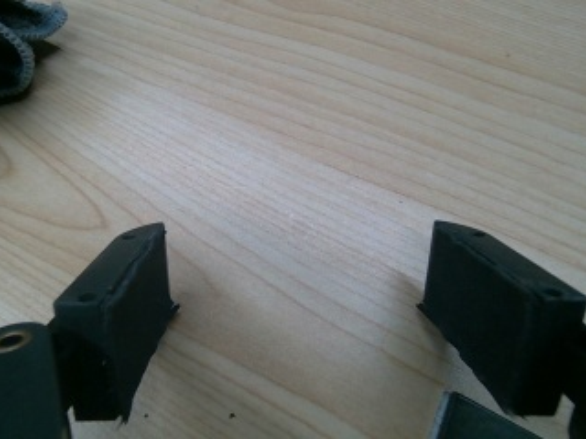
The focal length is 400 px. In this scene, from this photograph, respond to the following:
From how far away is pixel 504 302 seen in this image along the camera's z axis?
0.071 m

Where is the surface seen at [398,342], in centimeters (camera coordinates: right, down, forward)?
(2.8, 3.3, 10.8)

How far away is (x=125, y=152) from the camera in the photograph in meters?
0.132

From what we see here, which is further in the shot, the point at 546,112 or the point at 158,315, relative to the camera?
the point at 546,112

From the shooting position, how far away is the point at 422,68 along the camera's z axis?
0.159m

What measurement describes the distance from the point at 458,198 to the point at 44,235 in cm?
13.0

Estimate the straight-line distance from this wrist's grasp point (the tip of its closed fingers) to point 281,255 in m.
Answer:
0.008

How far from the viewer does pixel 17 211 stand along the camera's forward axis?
0.119 m

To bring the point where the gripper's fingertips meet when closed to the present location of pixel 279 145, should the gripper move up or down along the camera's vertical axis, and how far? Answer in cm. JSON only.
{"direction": "up", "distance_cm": 3.2}

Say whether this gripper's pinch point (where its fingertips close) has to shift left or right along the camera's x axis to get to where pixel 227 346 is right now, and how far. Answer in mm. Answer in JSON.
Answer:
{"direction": "left", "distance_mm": 18}

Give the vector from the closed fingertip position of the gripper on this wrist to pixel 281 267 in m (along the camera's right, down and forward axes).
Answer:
(-0.004, 0.008, 0.004)

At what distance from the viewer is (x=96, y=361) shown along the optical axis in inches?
2.46

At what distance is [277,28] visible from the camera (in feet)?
0.552

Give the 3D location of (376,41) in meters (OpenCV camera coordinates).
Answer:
(0.034, -0.074, 0.166)

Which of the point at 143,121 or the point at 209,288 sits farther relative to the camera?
the point at 143,121

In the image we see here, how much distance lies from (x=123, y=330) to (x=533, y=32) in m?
0.196

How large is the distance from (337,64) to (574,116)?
88 mm

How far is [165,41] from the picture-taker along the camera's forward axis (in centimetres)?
16.1

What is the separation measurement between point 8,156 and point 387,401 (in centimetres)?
14.1

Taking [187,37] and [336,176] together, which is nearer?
[336,176]

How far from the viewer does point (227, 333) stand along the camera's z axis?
0.349 ft

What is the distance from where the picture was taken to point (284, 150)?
0.137 meters

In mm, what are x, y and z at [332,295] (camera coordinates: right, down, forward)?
(11, 21, 114)

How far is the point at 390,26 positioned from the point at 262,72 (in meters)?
0.061

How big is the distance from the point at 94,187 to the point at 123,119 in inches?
1.17

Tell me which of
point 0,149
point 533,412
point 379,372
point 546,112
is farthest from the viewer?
point 546,112

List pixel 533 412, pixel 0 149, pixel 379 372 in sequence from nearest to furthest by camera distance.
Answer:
pixel 533 412 < pixel 379 372 < pixel 0 149
